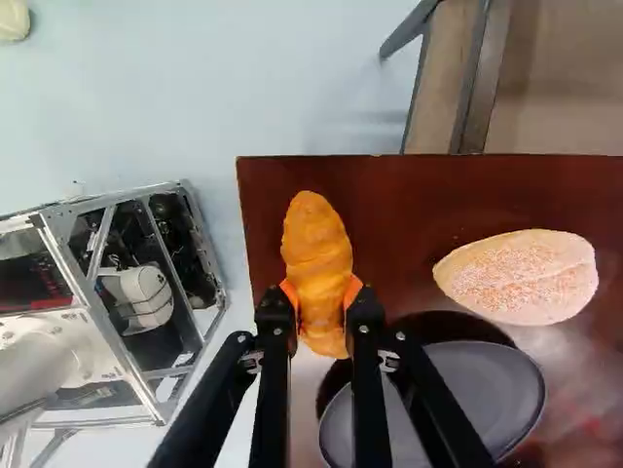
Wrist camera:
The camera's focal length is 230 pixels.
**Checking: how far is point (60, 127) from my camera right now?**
81.1 centimeters from the camera.

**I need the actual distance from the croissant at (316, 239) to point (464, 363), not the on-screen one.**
Roughly 20.7 centimeters in a straight line.

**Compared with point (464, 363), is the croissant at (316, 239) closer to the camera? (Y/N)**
Y

